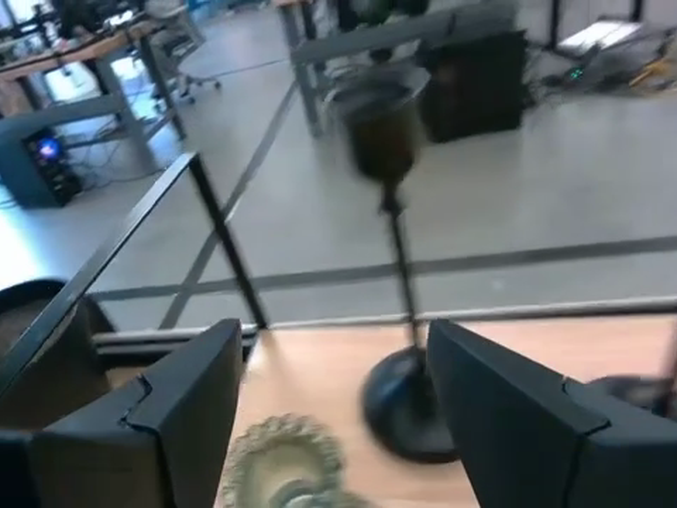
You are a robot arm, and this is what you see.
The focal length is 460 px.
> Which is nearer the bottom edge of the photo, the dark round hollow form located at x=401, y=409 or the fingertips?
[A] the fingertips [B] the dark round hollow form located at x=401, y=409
[B] the dark round hollow form located at x=401, y=409
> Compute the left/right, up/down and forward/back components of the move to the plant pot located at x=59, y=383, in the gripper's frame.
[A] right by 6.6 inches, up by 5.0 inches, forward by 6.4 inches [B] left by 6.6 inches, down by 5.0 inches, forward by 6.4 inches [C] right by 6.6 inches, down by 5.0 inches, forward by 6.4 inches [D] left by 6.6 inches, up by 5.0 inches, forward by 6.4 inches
[B] left by 6.6 inches, down by 5.0 inches, forward by 6.4 inches
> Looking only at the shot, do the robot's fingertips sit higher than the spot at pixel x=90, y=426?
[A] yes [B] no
[A] yes
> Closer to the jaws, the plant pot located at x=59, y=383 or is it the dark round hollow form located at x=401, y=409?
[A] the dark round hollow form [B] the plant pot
[A] the dark round hollow form
